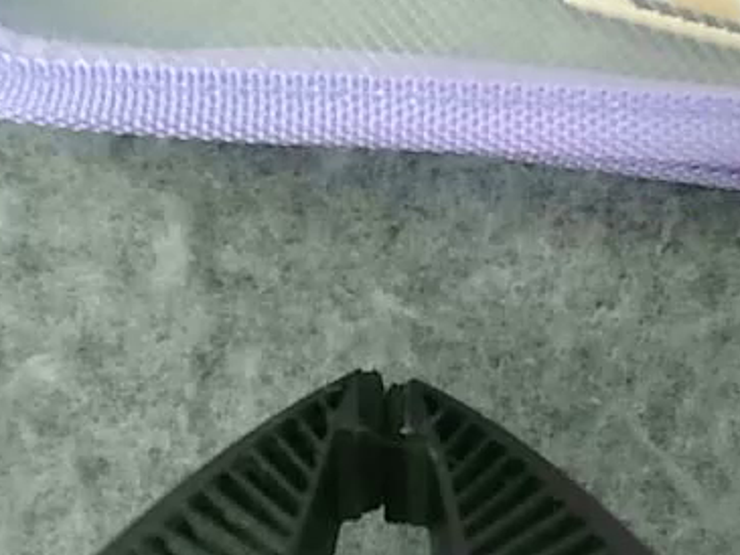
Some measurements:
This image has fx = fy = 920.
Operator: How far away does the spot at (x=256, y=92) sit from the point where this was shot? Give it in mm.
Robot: 131
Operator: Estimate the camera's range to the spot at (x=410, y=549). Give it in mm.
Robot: 141
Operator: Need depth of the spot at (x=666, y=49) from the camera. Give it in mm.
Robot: 139
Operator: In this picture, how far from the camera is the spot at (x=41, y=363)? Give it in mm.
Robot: 145
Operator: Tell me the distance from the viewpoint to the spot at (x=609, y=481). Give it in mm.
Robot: 138
